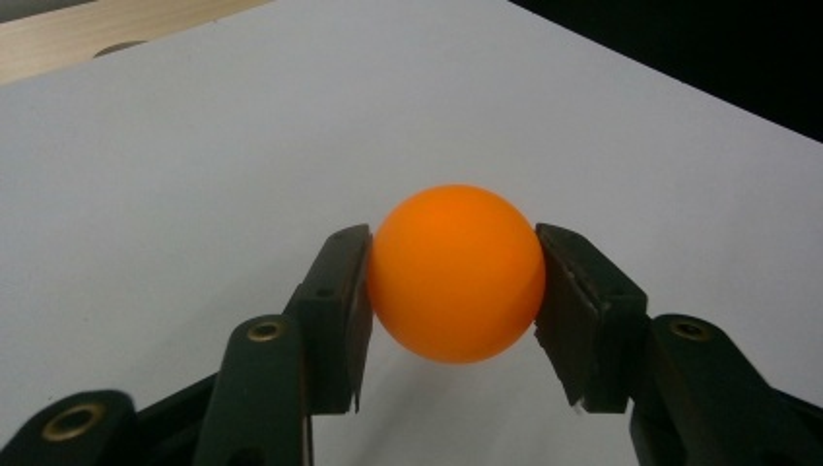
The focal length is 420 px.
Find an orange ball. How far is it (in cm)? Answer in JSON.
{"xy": [455, 284], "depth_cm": 7.0}
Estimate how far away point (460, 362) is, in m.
0.080
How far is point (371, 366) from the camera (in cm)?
14.5
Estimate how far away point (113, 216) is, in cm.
16.6
